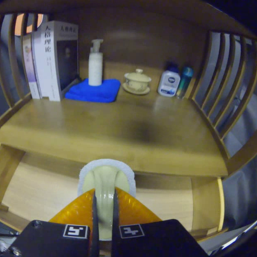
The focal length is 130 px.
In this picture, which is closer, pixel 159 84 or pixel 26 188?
pixel 26 188

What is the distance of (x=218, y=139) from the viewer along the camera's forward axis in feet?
0.897

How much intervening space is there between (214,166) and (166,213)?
6.34 inches

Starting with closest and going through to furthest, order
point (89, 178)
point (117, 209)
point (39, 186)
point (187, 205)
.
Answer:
1. point (117, 209)
2. point (89, 178)
3. point (39, 186)
4. point (187, 205)

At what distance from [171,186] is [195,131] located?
0.168 m

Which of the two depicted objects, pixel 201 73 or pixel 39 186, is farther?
pixel 201 73

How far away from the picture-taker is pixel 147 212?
0.285 ft

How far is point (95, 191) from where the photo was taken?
0.407ft

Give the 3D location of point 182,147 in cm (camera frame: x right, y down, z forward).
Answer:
(11.0, 4.1, 25.1)

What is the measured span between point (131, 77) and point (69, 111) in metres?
0.210

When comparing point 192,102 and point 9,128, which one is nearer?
point 9,128

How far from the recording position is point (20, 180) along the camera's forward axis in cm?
22.0

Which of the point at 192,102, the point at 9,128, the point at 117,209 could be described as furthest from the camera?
the point at 192,102

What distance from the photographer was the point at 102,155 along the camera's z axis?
0.205 meters

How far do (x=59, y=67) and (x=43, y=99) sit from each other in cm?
12.1

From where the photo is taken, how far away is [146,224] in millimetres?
62

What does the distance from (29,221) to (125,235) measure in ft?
0.912

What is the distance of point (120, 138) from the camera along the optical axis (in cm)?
24.3

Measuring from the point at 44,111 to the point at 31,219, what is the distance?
0.987 feet

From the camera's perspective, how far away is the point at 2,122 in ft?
0.676

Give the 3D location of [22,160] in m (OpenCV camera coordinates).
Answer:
(-0.285, 0.098, 0.265)

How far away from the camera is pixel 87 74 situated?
416mm

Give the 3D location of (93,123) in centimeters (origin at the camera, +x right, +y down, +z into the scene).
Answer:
(-7.1, -1.3, 26.5)
